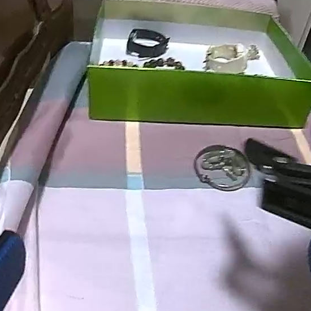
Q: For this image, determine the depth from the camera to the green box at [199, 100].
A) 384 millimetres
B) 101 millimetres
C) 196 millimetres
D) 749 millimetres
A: A) 384 millimetres
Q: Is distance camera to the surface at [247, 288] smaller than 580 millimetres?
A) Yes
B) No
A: A) Yes
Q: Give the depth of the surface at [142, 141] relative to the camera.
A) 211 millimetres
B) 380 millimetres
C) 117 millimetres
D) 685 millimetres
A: B) 380 millimetres
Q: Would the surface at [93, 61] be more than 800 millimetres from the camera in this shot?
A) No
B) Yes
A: A) No
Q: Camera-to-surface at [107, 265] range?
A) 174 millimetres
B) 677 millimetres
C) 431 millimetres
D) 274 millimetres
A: D) 274 millimetres
